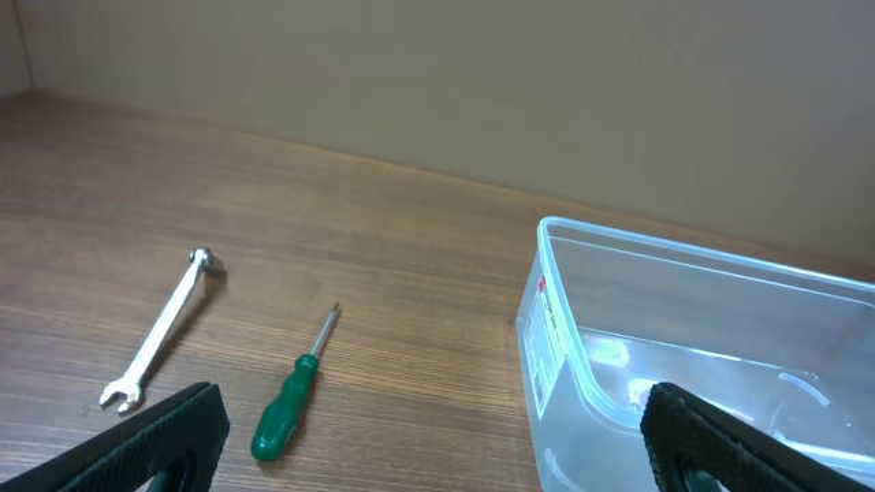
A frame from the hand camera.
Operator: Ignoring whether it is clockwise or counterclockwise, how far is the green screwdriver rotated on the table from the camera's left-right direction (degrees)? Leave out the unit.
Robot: 82
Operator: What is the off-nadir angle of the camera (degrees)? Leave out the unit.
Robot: 58
